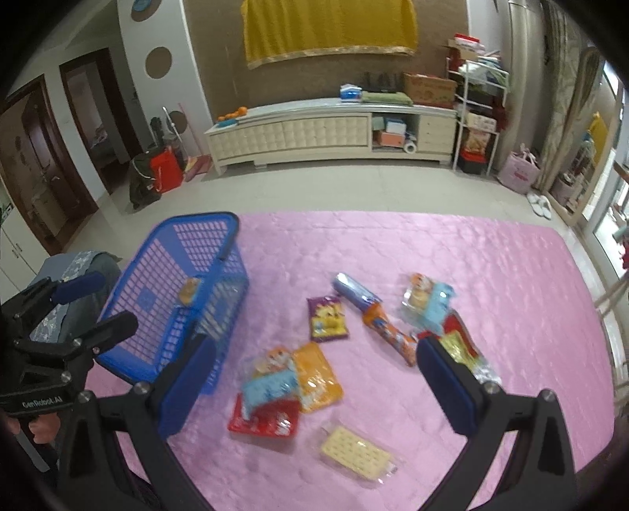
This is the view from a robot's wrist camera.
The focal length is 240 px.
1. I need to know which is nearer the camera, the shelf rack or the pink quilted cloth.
the pink quilted cloth
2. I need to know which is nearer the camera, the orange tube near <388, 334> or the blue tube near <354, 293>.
the orange tube
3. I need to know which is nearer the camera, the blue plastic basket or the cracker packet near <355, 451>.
the cracker packet
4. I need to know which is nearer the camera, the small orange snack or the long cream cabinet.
the small orange snack
